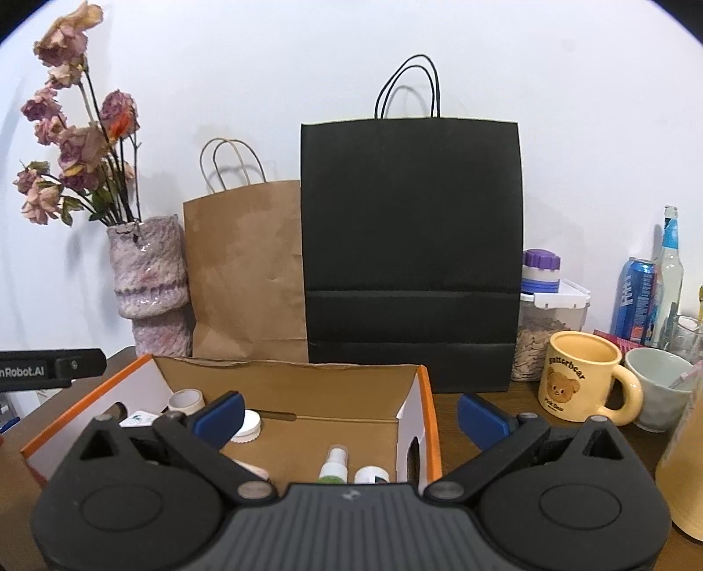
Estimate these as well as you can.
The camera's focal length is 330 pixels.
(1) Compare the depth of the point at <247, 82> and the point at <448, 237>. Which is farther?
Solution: point at <247, 82>
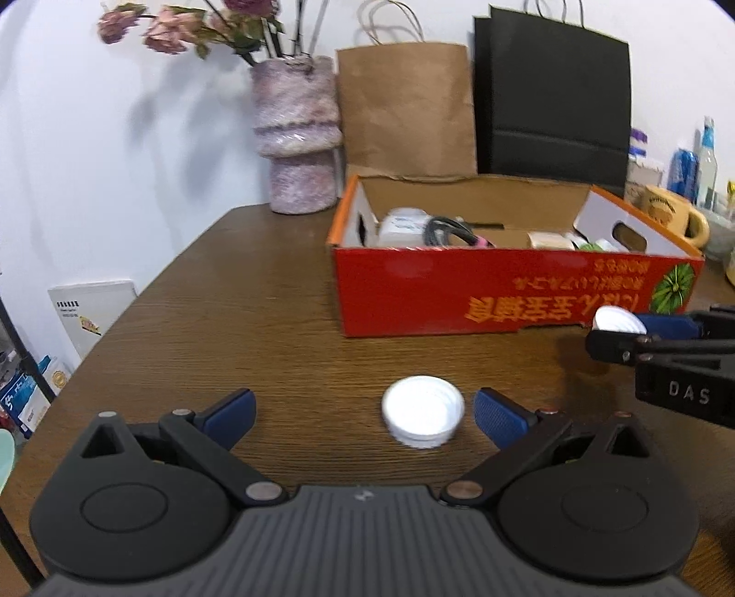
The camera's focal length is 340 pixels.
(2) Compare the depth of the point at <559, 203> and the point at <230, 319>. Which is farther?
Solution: point at <559, 203>
